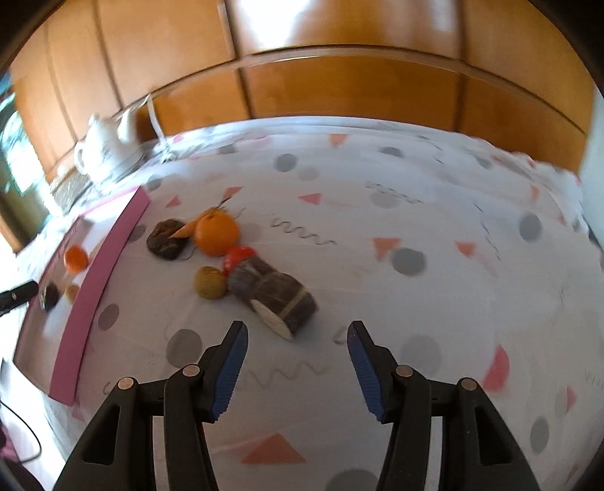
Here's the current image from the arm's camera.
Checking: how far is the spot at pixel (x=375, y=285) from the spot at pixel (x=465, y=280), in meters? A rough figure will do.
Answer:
Roughly 0.08 meters in a straight line.
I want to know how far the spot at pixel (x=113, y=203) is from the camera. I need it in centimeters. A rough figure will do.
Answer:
Somewhere near 28 centimeters.
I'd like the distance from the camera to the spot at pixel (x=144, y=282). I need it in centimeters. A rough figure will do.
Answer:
19 centimeters or so.
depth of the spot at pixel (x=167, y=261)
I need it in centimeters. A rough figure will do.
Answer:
21 centimeters.
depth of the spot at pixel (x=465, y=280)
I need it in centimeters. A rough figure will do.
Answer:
Maybe 15 centimeters.
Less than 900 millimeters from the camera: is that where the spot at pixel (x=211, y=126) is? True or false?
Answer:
True.
